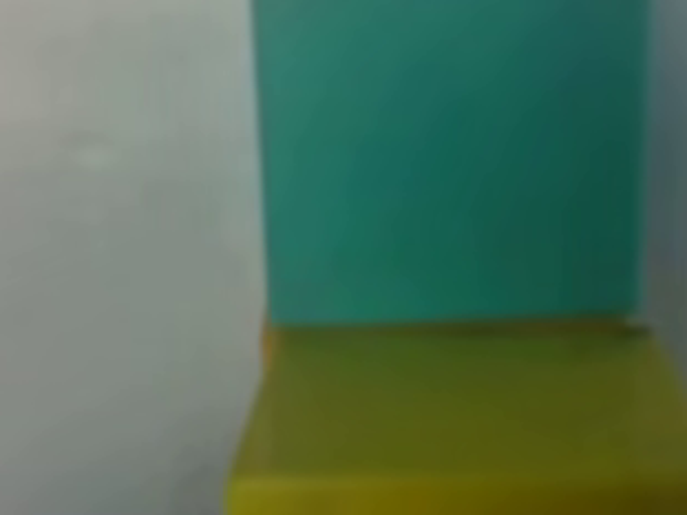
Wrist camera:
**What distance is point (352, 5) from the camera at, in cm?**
15.4 cm or so.

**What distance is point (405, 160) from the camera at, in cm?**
15.7 cm or so.

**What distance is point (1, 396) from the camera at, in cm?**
18.5 cm or so.

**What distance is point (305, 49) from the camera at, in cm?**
15.5 cm or so.

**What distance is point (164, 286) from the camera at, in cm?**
18.3 cm or so.

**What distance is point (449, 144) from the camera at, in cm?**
15.7 cm or so.

